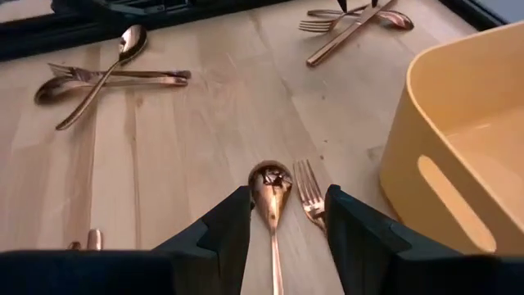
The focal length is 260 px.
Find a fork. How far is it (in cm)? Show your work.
Location: (309, 197)
Edges: (300, 160), (321, 229)
Size in the image = √((321 − 300)² + (229 − 160)²) = 72 px
Real size ≈ 7.2 cm
Distance from the camera = focal length × real size / size in the image = 260 × 7.2 / 72 = 26.0 cm
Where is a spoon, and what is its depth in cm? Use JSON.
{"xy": [270, 184], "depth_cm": 25.9}
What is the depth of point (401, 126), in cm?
18.1
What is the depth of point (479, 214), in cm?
12.9
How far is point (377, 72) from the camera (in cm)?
34.3
